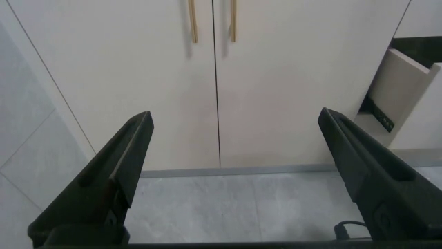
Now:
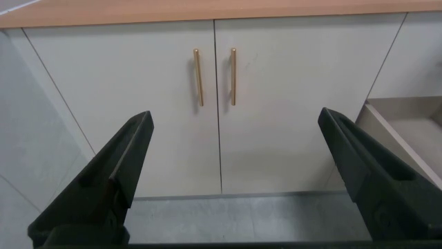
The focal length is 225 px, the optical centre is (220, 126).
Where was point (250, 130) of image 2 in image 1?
[253, 82]
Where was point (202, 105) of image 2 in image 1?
[195, 41]
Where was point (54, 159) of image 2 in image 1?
[18, 109]
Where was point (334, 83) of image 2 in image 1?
[354, 16]
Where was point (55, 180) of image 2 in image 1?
[20, 135]
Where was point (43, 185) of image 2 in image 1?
[3, 138]
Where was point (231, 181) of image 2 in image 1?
[230, 151]
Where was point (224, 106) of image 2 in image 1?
[222, 48]
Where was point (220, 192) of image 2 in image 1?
[218, 165]
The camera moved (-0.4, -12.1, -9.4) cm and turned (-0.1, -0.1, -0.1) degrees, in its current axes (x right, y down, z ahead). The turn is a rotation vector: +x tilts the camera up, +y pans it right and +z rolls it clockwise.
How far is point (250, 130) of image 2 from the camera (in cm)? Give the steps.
In image 1: (253, 82)
Lens distortion: small
Corrected for the turn = (253, 82) rotated by (0.1, 0.1, 0.1) degrees = (253, 82)
Parallax in y = 82 − 130 = -48 px
Pixels from centre = 82 − 126 = -44 px
Depth = (focal length × move down − pixels from centre × move ahead) ÷ parallax = (225 × (-12.1) − (-44) × (-9.4)) ÷ (-48) = (-2722.5 − 413.6) ÷ (-48) = -3136.1 ÷ (-48) = 65.3 cm
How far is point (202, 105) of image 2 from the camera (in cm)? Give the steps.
In image 1: (195, 41)
Lens distortion: small
Corrected for the turn = (195, 41) rotated by (0.1, 0.1, 0.1) degrees = (196, 41)
Parallax in y = 41 − 105 = -64 px
Pixels from centre = 41 − 126 = -85 px
Depth = (focal length × move down − pixels from centre × move ahead) ÷ parallax = (225 × (-12.1) − (-85) × (-9.4)) ÷ (-64) = (-2722.5 − 799) ÷ (-64) = -3521.5 ÷ (-64) = 55.0 cm
